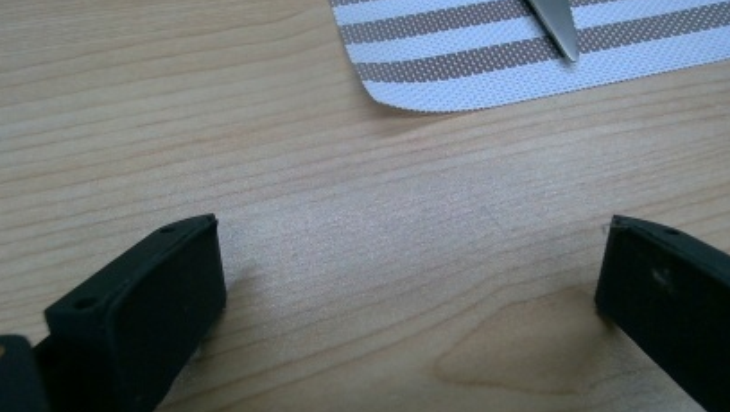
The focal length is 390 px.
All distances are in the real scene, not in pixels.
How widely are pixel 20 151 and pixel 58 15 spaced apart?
6.2 cm

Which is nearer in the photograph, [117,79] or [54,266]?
[54,266]

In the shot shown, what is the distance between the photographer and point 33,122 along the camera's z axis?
0.120 metres

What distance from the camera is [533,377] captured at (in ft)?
0.290

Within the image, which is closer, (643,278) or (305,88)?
(643,278)

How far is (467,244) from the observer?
103mm

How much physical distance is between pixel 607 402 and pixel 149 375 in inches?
3.69

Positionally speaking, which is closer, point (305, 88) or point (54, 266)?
point (54, 266)

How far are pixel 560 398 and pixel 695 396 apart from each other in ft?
0.090

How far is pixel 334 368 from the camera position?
89 mm

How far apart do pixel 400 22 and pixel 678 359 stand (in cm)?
12.5

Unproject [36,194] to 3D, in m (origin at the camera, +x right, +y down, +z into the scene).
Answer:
(-0.092, -0.003, 0.109)

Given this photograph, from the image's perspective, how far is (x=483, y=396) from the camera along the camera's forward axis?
8.6cm

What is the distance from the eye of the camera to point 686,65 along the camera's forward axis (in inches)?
5.16

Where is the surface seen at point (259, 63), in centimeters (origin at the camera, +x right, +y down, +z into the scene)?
(-3.6, -4.8, 13.2)

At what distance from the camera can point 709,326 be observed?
61 mm

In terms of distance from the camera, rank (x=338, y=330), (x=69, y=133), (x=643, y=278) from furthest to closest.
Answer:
(x=69, y=133)
(x=338, y=330)
(x=643, y=278)

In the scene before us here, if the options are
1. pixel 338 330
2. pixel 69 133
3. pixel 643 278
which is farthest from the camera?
pixel 69 133

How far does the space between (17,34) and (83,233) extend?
0.295ft

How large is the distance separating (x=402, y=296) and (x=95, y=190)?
0.297 ft

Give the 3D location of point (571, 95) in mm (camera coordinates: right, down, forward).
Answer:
(67, -36, 125)

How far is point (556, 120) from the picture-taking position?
12.1 centimetres

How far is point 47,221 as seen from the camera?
10.5cm
